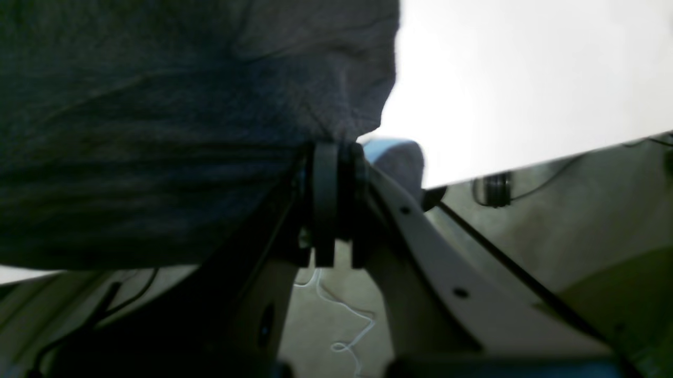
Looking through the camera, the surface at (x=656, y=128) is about 20 centimeters away.
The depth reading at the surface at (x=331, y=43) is 13 centimeters.
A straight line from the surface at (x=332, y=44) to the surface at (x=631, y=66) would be 20 centimeters long.
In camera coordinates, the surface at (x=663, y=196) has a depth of 117 centimeters.
